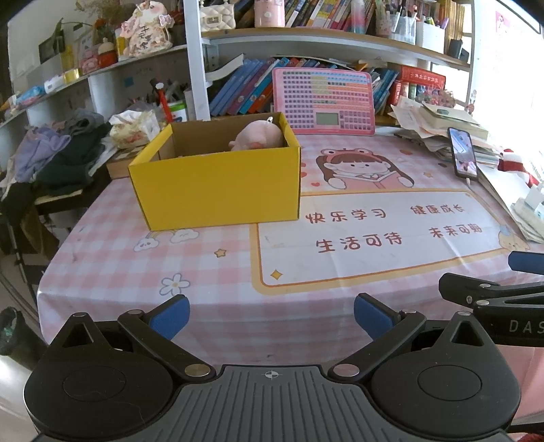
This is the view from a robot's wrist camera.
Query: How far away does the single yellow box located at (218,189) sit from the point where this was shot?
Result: 338 millimeters
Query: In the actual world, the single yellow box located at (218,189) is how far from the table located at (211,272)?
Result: 113 millimeters
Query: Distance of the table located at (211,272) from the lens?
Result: 311 millimeters
